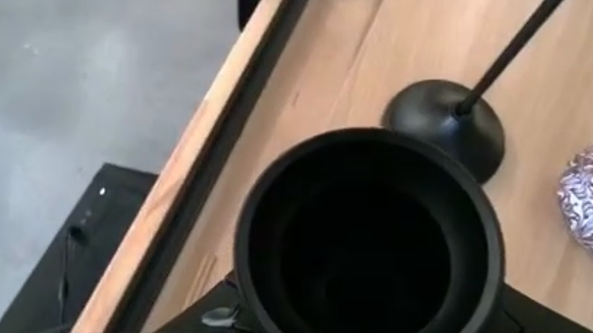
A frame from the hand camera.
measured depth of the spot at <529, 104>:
277 mm
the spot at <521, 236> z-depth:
243 mm
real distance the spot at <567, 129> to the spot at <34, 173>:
1218 mm
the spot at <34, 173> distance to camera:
1177 mm
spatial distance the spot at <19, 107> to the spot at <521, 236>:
1338 mm
